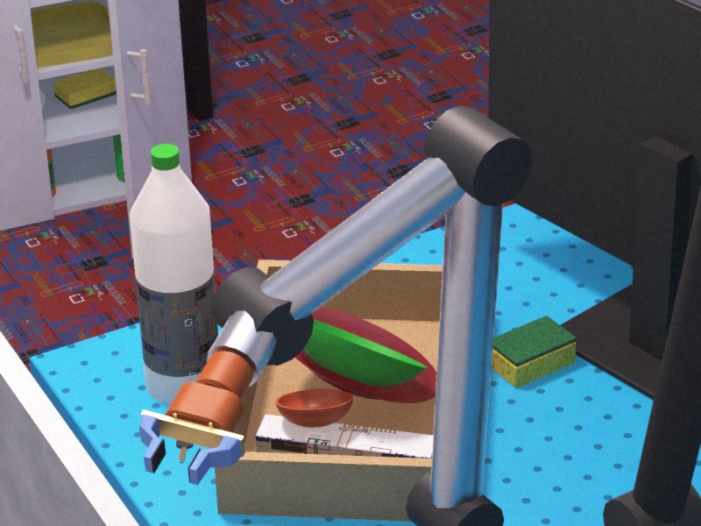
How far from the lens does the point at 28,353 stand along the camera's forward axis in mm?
3819

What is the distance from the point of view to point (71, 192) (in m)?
4.23

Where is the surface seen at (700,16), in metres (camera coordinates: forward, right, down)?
(2.358, 0.369, -0.260)

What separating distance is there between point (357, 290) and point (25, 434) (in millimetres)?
975

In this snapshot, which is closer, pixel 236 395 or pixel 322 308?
pixel 236 395

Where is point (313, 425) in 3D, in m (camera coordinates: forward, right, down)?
(2.415, -0.040, 0.176)

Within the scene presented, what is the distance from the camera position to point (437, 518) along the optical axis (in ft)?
7.07

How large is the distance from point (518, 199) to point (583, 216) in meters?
0.11

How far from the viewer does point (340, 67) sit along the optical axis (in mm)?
4641

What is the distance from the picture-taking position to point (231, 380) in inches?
77.95

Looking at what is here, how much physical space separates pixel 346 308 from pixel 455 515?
0.57 metres

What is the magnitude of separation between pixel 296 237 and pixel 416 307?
4.768 ft

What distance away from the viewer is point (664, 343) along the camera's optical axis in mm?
2568

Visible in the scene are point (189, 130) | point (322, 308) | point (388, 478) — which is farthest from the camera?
point (189, 130)

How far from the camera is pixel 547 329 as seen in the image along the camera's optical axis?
259.7 cm

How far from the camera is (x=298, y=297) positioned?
2.02 meters

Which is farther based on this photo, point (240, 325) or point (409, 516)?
point (409, 516)
